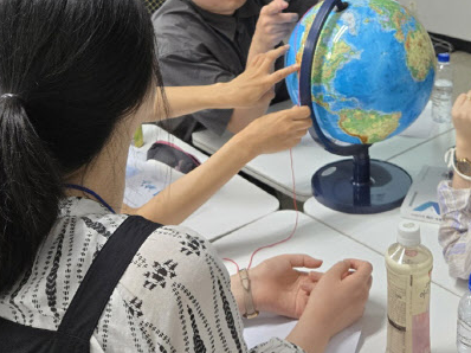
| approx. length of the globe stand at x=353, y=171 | 0.4 meters |
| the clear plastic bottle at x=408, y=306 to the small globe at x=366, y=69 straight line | 0.4 meters |
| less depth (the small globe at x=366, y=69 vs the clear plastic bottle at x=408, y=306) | the clear plastic bottle |
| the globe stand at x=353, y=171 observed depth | 1.5 meters |
